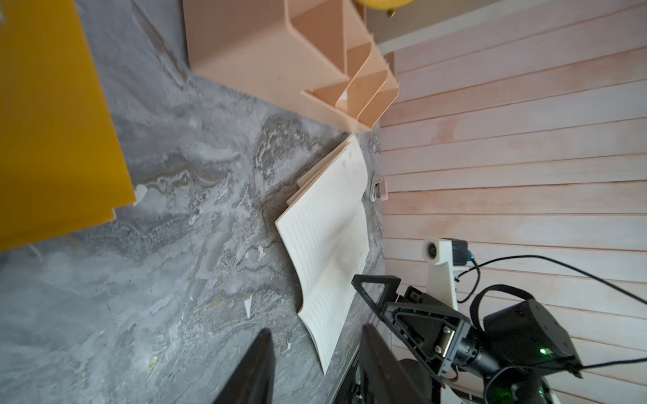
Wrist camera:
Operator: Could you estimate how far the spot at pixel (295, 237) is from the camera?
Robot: Approximately 24.7 cm.
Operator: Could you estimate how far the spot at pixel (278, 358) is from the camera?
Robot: Approximately 25.7 cm.
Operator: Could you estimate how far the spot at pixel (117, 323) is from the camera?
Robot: Approximately 13.2 cm.
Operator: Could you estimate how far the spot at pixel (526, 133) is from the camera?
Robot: Approximately 53.4 cm.
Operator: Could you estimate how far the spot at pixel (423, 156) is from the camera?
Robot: Approximately 64.5 cm.
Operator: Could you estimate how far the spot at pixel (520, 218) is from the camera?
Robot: Approximately 56.4 cm.
